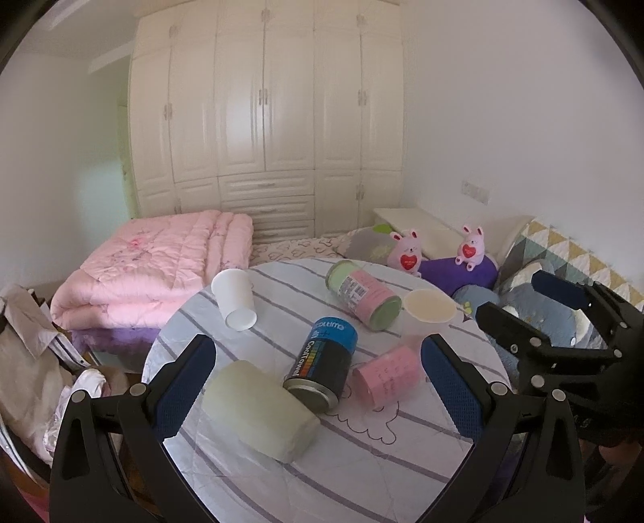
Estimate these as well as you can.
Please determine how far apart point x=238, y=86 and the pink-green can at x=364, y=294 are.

1.919 m.

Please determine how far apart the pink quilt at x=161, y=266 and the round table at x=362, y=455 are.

0.986 m.

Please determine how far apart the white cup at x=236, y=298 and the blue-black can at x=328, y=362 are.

0.183 m.

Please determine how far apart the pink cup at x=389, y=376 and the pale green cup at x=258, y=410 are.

0.139 m.

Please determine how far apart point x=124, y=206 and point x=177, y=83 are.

1.688 m.

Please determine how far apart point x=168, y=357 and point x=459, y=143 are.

1.725 m.

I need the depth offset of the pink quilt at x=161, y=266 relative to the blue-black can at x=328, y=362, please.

0.629 m.

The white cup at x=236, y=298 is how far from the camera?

0.363 m.

